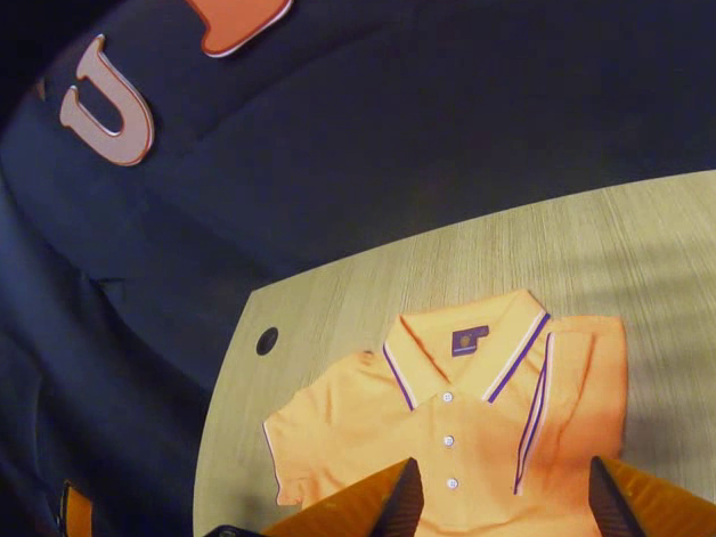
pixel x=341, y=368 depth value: 41 centimetres
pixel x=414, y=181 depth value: 43 centimetres
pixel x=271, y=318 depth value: 60 centimetres
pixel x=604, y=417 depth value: 20 centimetres
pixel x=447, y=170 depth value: 40 centimetres
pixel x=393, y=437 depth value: 31 centimetres
